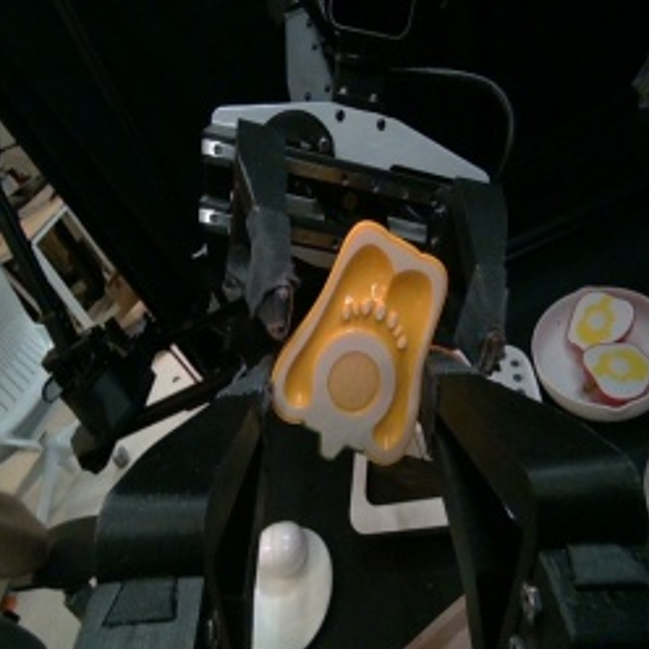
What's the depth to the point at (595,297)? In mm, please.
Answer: Approximately 371 millimeters.
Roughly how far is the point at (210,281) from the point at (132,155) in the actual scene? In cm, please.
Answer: My estimate is 17.5 centimeters.
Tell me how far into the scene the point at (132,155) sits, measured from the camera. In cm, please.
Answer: I'd say 54.2 centimeters.
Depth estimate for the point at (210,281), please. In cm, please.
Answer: It's roughly 64.7 centimeters from the lens.
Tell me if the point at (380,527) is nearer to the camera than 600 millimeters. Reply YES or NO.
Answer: YES
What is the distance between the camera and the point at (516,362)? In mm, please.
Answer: The camera is 374 millimeters from the point at (516,362).
